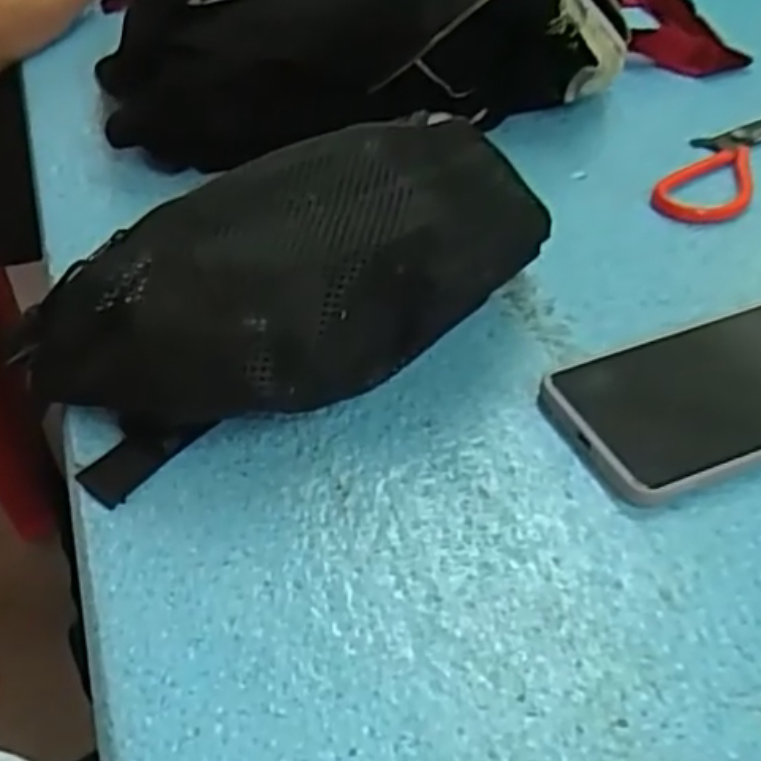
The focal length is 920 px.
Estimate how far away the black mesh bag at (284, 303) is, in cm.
43.9
